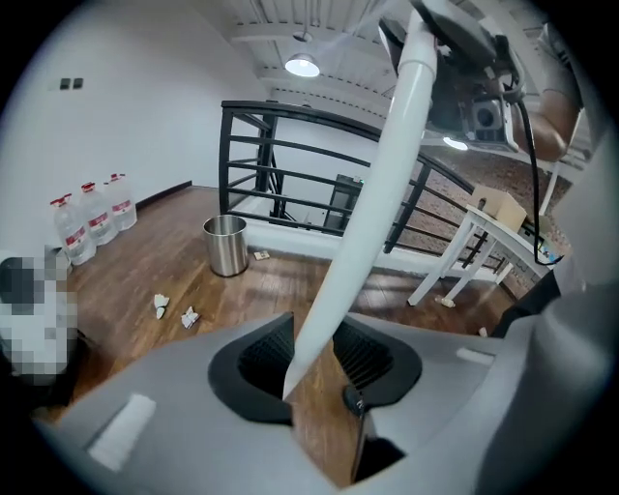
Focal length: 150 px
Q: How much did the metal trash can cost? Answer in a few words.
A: Can't tell from the photo.
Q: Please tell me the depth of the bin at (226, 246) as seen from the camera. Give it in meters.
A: The scene depth at the bin at (226, 246) is 0.693 m.
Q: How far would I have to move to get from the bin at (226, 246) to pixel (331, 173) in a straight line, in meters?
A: A string stretched from the bin at (226, 246) to pixel (331, 173) would measure 5.418 m.
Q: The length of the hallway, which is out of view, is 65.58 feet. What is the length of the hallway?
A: The hallway is 65.58 feet long.
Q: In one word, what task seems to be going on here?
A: Cleaning
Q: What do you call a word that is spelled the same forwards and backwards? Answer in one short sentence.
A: It is called a palindrome.
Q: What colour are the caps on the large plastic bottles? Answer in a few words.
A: They are red.
